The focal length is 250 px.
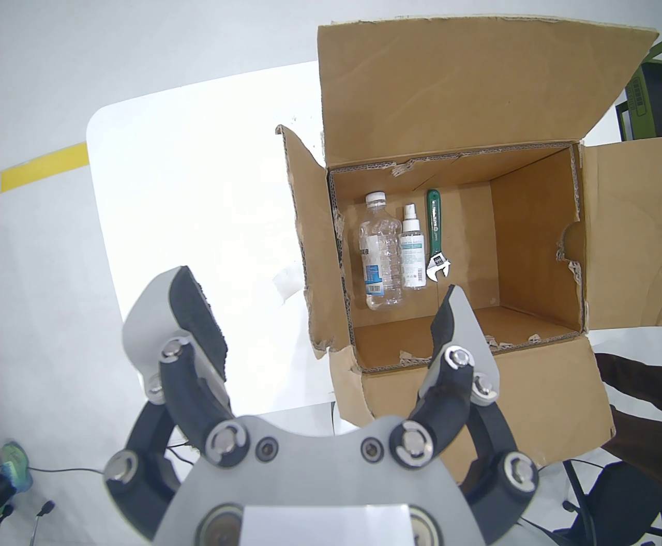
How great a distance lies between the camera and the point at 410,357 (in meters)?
0.310

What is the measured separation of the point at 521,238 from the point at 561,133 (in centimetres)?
16.9

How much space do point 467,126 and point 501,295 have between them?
1.071 ft

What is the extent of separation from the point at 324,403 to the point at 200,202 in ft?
1.423

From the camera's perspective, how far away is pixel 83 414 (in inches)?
41.35

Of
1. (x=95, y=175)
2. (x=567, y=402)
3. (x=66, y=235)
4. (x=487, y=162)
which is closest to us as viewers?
(x=567, y=402)

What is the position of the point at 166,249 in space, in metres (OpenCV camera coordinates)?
(-0.271, -0.044, 0.424)

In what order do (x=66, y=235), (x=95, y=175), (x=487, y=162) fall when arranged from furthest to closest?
(x=66, y=235) > (x=95, y=175) > (x=487, y=162)

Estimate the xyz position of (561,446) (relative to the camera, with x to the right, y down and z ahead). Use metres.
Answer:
(0.262, 0.188, 0.243)

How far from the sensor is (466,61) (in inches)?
6.97

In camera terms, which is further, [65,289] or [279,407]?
[65,289]

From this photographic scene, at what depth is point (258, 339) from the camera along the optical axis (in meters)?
0.440

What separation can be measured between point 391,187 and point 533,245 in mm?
231

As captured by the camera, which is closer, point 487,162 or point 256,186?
point 487,162

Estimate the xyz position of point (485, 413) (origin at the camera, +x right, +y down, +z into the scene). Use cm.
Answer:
(5.7, 4.8, 8.3)

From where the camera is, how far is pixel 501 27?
0.154 meters

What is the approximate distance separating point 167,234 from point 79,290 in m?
0.995

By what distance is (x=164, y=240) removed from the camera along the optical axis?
423mm

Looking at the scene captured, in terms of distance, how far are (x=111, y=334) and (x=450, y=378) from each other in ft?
4.495

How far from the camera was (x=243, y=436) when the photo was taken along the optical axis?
0.202 feet

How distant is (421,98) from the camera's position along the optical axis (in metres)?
0.204

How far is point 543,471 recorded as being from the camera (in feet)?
3.765

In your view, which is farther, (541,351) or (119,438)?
(119,438)
